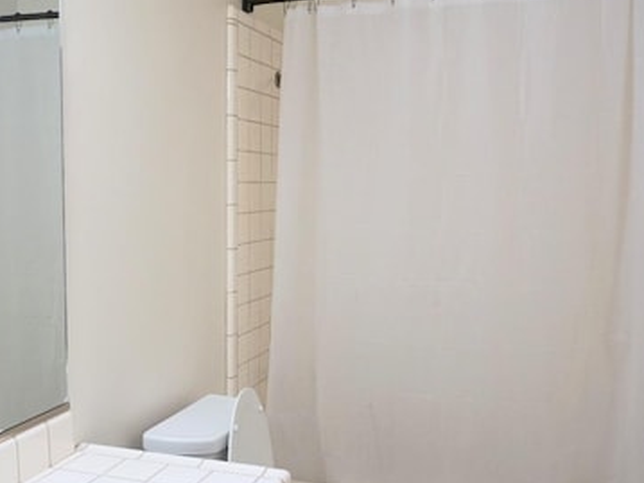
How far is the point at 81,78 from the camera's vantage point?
5.60 ft

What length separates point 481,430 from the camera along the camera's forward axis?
2.58 metres

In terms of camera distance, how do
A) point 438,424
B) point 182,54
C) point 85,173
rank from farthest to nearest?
point 438,424, point 182,54, point 85,173

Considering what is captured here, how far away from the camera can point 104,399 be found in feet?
5.98

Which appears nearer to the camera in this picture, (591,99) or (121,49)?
(121,49)

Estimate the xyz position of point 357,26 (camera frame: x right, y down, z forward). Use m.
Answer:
(0.12, -0.76, 2.56)

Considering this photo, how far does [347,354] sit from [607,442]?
94 cm

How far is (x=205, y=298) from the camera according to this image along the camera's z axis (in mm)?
2434

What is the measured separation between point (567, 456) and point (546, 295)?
0.58m

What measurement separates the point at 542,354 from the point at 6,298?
1.77 m

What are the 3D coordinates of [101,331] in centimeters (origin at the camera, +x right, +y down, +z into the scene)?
(-57, 23, 181)

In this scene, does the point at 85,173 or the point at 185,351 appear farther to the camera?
the point at 185,351

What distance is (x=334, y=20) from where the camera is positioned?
8.46 ft

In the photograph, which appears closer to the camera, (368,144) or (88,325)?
(88,325)

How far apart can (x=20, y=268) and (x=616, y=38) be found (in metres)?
1.94

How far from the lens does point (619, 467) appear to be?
249cm

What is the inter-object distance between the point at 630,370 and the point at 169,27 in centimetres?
185

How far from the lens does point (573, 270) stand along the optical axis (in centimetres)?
246

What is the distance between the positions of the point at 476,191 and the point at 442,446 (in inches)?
36.6

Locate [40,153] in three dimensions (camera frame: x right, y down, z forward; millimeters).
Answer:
(-643, -200, 1593)

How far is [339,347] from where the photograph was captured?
2661 millimetres

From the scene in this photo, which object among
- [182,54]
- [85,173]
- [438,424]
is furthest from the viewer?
[438,424]

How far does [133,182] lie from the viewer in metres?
1.95
